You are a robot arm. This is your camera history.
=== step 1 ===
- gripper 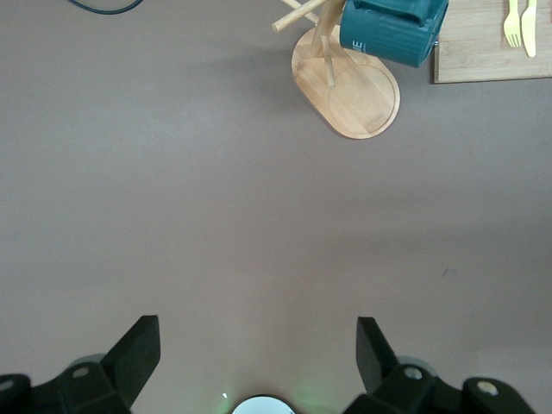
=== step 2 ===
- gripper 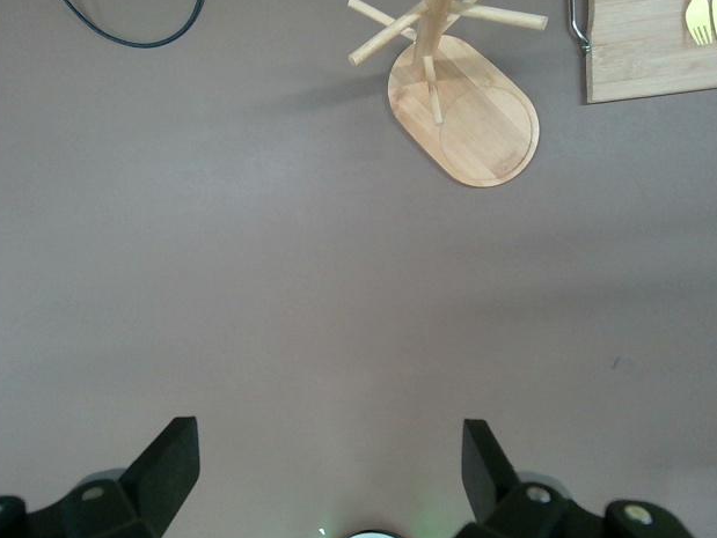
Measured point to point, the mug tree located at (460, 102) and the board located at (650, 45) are 23.6 cm apart.
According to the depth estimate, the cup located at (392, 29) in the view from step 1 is 35.3 cm from the camera.
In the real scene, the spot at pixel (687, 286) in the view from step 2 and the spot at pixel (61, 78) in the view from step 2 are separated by 91.7 cm, point to point.
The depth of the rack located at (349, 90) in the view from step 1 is 59.4 cm.
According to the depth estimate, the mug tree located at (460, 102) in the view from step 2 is 58.7 cm from the camera.
